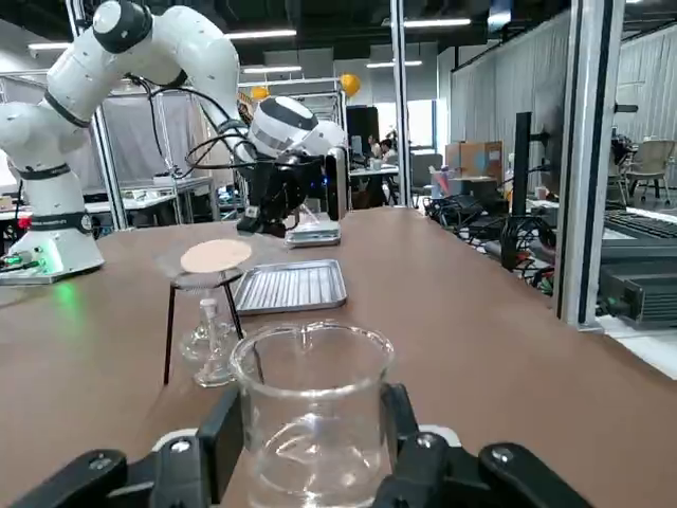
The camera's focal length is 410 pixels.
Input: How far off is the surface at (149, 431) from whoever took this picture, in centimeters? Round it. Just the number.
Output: 40
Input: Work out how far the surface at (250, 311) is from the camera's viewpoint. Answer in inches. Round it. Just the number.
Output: 26
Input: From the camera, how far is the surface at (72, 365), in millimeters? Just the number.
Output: 541
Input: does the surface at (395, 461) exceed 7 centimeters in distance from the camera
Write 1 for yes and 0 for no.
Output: 1
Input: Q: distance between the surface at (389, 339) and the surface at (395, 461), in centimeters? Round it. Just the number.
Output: 45
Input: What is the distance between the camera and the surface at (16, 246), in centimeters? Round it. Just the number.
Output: 95
